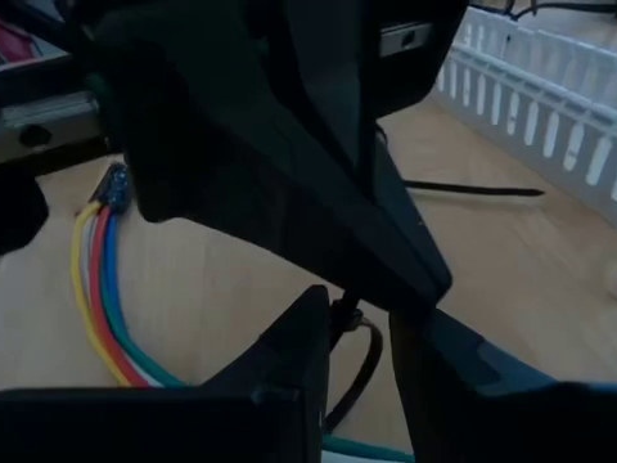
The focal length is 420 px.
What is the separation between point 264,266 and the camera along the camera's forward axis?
214 mm

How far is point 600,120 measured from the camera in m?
0.180

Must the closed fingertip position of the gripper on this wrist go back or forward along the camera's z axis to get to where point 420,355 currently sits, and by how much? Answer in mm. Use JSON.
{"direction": "back", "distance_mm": 32}

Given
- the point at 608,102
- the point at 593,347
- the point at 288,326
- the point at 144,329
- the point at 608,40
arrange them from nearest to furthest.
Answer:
the point at 288,326 → the point at 593,347 → the point at 144,329 → the point at 608,102 → the point at 608,40

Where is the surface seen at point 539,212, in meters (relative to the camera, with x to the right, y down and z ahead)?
(0.123, -0.010, 0.221)

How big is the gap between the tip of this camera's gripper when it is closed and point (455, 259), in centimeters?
11.4

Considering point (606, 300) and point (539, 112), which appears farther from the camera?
point (539, 112)

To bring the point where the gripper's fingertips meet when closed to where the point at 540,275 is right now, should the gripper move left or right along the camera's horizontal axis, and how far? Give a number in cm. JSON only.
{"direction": "right", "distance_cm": 9.8}

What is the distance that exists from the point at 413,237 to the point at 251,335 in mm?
111

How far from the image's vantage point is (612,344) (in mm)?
165

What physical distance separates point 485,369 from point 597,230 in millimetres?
189

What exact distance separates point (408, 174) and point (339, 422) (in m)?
0.148

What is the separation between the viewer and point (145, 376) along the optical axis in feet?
0.584

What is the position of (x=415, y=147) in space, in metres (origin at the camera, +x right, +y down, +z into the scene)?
(0.069, -0.054, 0.268)

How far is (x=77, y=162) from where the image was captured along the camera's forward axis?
0.109 metres

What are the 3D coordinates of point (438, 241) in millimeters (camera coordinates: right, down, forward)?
(67, 5, 214)

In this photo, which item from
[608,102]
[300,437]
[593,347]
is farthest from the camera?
[608,102]

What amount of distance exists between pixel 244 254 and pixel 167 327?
5.3 cm

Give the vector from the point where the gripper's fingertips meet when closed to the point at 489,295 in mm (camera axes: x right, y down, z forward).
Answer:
(71, 11, 82)

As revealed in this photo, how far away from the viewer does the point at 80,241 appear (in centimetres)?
25.3

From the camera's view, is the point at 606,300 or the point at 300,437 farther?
the point at 606,300

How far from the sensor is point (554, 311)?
18.0cm

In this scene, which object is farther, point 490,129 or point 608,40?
point 608,40

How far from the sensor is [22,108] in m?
0.090

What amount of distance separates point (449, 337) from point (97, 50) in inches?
3.52

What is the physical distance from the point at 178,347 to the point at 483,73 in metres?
0.219

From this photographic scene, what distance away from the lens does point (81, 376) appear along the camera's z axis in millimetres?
185
